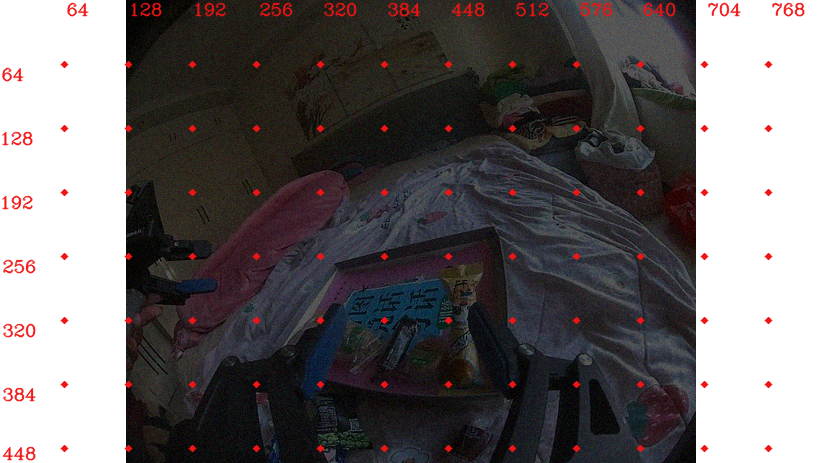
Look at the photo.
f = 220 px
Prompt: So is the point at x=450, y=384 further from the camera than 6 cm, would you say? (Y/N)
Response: Y

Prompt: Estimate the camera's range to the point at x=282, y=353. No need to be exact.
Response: 7 cm

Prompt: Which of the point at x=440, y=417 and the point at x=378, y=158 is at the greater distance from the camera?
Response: the point at x=378, y=158

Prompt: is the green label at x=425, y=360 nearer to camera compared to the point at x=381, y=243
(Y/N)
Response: Y

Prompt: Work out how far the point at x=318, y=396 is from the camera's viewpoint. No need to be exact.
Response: 16 cm

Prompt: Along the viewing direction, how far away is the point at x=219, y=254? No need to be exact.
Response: 65 cm

